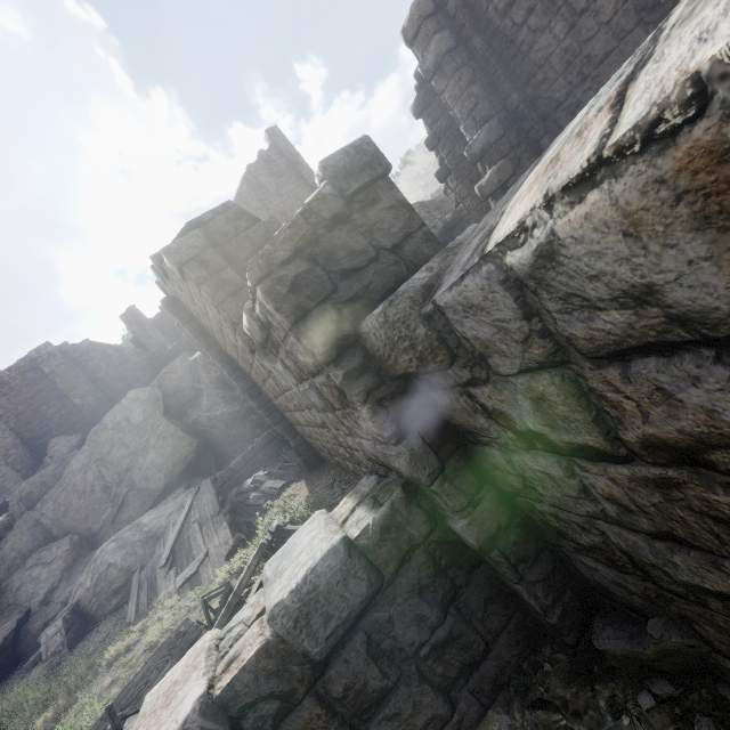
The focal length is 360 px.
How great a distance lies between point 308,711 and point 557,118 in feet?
39.4

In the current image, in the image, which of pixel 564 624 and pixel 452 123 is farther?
pixel 452 123

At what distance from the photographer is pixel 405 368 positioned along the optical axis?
6.91 feet

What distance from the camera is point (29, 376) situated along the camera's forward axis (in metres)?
23.0

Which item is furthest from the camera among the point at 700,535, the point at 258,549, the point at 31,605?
the point at 31,605

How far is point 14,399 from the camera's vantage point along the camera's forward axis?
73.8ft

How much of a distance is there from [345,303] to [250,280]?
1.98ft

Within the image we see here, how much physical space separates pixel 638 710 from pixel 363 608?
171 centimetres

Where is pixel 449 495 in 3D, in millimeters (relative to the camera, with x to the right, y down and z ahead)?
(565, 869, 2428)

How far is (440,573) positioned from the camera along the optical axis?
2695 mm

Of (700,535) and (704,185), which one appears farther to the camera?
(700,535)

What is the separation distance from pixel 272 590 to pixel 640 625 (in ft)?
7.78

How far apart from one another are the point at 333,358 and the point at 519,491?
4.71ft

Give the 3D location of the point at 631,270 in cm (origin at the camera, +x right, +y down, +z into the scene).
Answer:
(65, -23, 90)

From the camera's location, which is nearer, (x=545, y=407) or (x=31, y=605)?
(x=545, y=407)

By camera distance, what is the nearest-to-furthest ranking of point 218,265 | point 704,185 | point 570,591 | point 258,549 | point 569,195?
point 704,185 → point 569,195 → point 570,591 → point 258,549 → point 218,265

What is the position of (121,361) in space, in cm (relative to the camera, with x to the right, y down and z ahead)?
(-1674, -27, 2509)

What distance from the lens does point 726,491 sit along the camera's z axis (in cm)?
114

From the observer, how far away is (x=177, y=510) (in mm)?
14625

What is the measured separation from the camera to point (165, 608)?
9.00 meters

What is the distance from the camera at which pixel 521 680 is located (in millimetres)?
2646

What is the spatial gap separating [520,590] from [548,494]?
3.22 feet

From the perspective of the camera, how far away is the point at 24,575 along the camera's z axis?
57.2 ft
